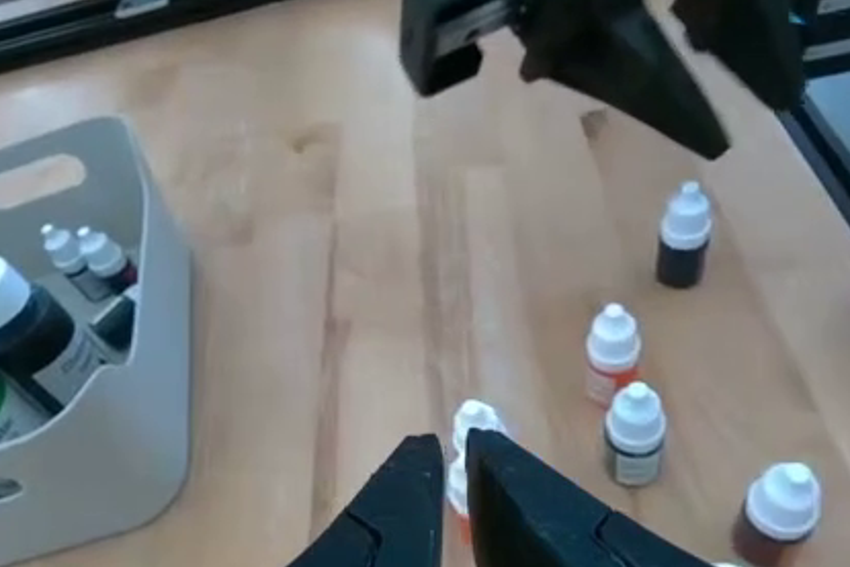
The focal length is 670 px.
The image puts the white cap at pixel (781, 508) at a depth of 18.2 cm.
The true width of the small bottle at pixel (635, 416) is 1.8 cm.
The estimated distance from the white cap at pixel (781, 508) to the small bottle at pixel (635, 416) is 4.6 cm.
